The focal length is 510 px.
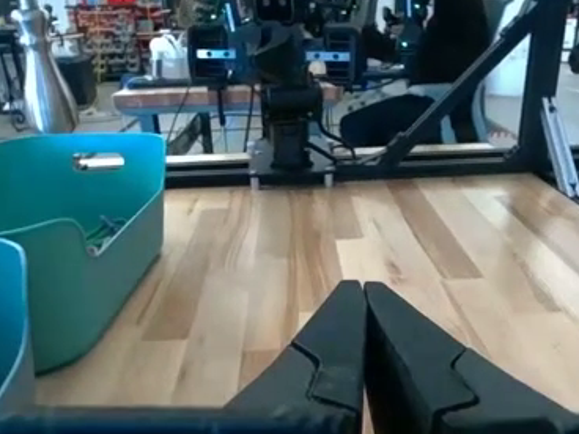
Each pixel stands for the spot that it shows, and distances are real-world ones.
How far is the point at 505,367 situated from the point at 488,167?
0.478 meters

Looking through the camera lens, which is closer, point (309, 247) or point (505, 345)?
point (505, 345)

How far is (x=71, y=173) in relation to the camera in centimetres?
58.4

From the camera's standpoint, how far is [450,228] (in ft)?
1.927

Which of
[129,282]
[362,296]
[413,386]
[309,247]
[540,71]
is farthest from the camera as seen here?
[540,71]

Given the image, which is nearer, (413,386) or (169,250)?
(413,386)

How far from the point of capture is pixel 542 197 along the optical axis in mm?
669

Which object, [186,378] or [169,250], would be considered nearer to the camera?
[186,378]

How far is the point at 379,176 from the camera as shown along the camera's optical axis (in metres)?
0.775

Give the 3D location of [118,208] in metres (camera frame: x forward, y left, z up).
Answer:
(0.589, 0.193, 0.010)

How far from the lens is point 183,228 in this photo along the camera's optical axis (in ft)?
2.060

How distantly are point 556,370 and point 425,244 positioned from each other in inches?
8.79

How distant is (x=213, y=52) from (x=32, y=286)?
373 millimetres

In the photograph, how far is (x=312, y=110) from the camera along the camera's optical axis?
72.3cm

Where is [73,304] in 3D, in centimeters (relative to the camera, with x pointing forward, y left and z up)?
(37.0, 15.4, -6.3)

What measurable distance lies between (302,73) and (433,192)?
0.251 metres

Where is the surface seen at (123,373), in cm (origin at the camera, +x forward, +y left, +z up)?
(37.7, 12.1, -11.5)

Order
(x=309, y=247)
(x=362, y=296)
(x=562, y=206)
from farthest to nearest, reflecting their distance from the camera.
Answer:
(x=562, y=206), (x=309, y=247), (x=362, y=296)

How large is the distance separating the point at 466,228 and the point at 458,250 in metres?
0.063

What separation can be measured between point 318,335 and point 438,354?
0.018 metres

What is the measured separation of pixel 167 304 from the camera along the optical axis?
0.465 metres

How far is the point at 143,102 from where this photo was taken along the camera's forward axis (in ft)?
6.019

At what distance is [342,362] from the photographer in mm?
70
